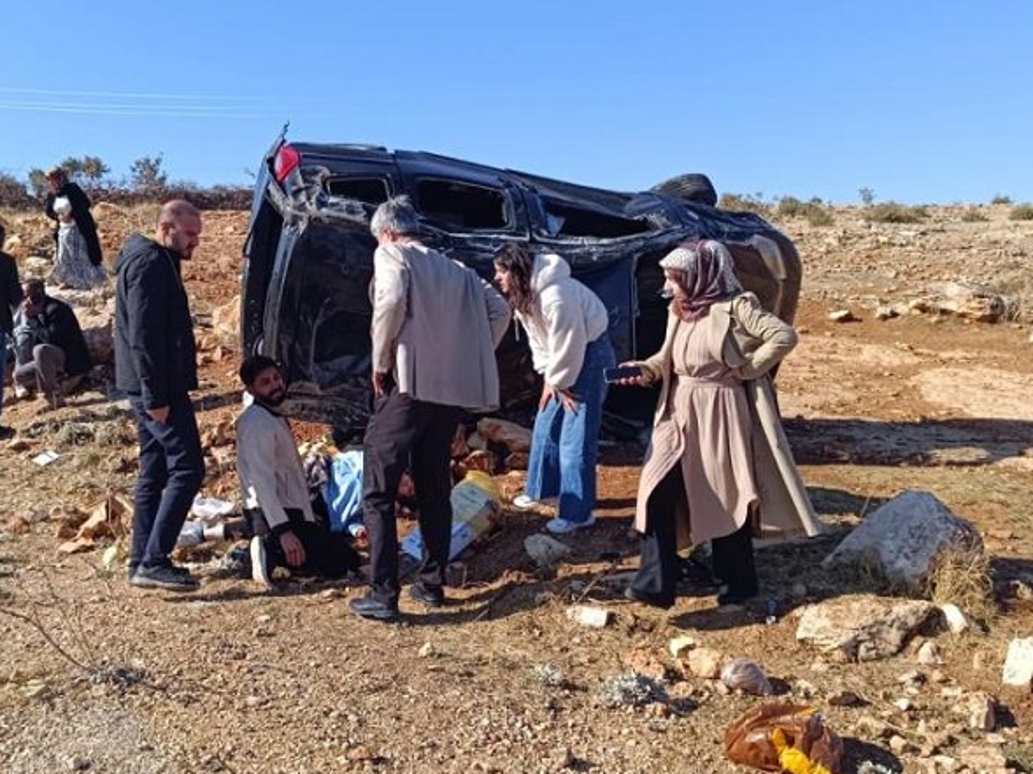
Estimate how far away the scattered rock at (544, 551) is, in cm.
515.6
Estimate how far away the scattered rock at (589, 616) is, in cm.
444.1
